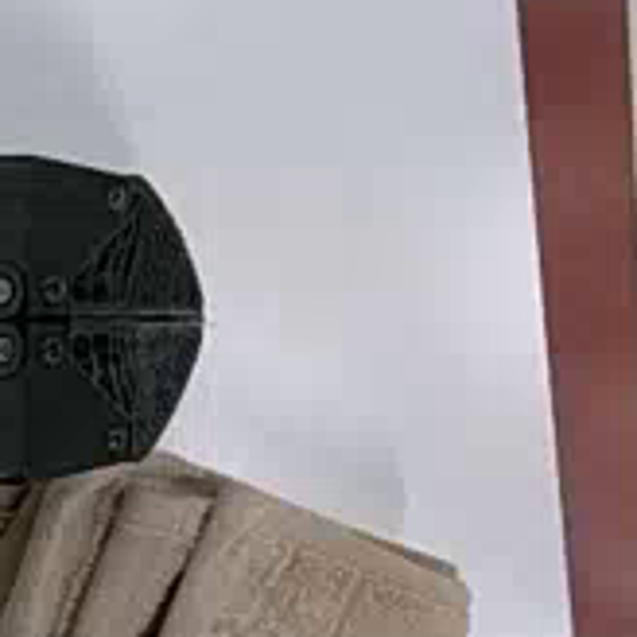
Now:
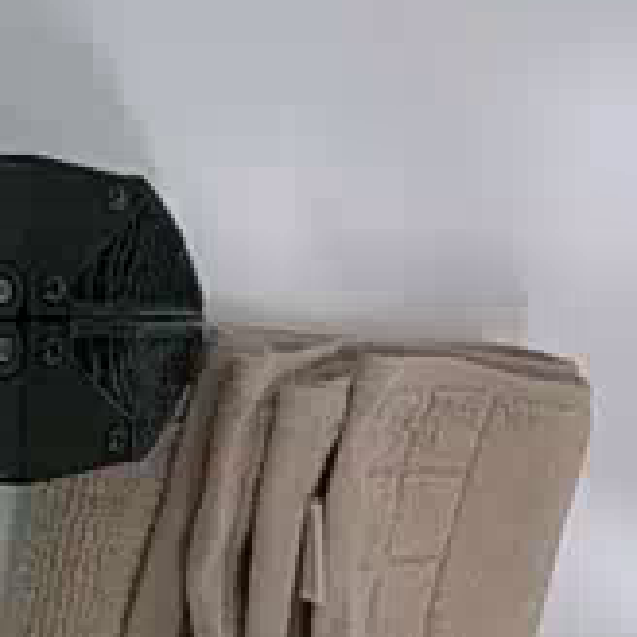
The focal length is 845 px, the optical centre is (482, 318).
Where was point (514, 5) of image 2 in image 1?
[355, 200]
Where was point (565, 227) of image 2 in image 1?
[433, 411]
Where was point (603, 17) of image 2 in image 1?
[461, 196]
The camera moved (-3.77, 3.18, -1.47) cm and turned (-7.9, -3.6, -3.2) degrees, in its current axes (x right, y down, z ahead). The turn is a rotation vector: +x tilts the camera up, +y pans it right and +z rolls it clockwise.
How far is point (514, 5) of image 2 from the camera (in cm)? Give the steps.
In image 1: (355, 200)
Lens distortion: small
Corrected for the turn = (355, 200) rotated by (7.9, 3.6, 3.2) degrees = (416, 74)
Shift in x = 416 - 514 = -98 px
Pixels from centre = 416 - 482 = -66 px
Depth = (focal length × move right - pixels from centre × move ahead) / shift = (845 × (-3.77) - (-66) × (-1.47)) / (-98) = (-3185.65 - 97.02) / (-98) = -3282.67 / (-98) = 33.5 cm
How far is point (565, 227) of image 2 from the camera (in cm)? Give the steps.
In image 1: (433, 411)
Lens distortion: small
Corrected for the turn = (433, 411) rotated by (7.9, 3.6, 3.2) degrees = (484, 293)
Shift in x = 484 - 565 = -81 px
Pixels from centre = 484 - 482 = 2 px
Depth = (focal length × move right - pixels from centre × move ahead) / shift = (845 × (-3.77) - 2 × (-1.47)) / (-81) = (-3185.65 - (-2.94)) / (-81) = -3182.71 / (-81) = 39.3 cm
